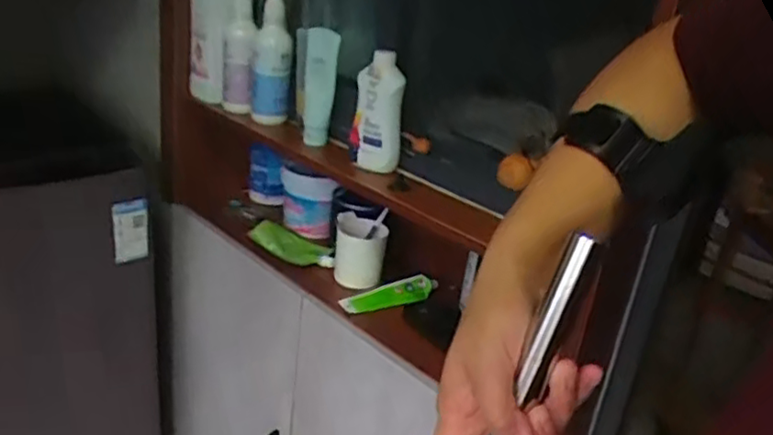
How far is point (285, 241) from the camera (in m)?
1.152
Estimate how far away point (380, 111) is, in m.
0.940
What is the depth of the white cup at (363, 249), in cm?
110.1
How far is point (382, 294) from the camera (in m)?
1.048
